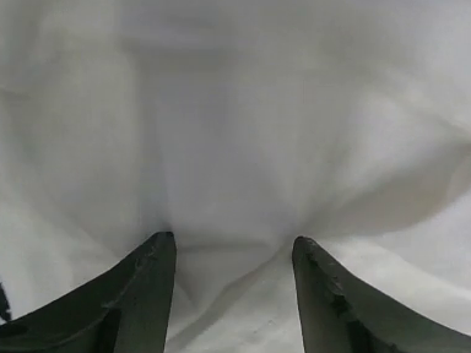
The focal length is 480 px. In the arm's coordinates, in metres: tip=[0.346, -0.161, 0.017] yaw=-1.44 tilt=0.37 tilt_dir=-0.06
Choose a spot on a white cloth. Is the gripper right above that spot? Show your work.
White cloth: pixel (239, 69)
Going straight down, the gripper lands at: (233, 248)
Gap right in the picture ≈ 0.001 m
Gap up in the picture ≈ 0.055 m
Picture right, in the arm's axes = (cos(yaw), sin(yaw)) = (cos(-1.44), sin(-1.44)) = (0.130, -0.991)
Picture up, in the arm's axes = (-sin(yaw), cos(yaw)) = (0.991, 0.130)
Move = gap right × picture right + gap up × picture up = 0.001 × (0.130, -0.991) + 0.055 × (0.991, 0.130) = (0.055, 0.006) m
Target = tip + move = (0.346, -0.161) + (0.055, 0.006) = (0.401, -0.155) m
Distance to move = √(0.055² + 0.006²) = 0.055 m
Lined up (within 0.02 m)? 0.055 ≥ 0.02, so no
